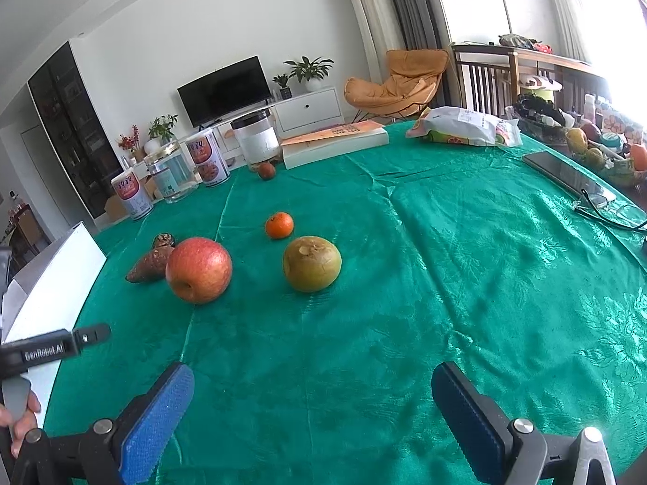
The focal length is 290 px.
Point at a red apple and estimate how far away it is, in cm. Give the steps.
Position in the image: (198, 266)
Endpoints: (188, 302), (209, 239)
Apparent span = √((209 − 188)² + (302 − 239)²) = 66 px
Physical span ≈ 6.7 cm
Depth = focal length × physical span ÷ apparent span = 290 × 6.7 ÷ 66 = 29.4 cm
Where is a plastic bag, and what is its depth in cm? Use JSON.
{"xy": [443, 125], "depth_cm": 42.9}
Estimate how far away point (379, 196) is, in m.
0.36
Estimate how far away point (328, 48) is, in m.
2.18
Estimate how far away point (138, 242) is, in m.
0.49
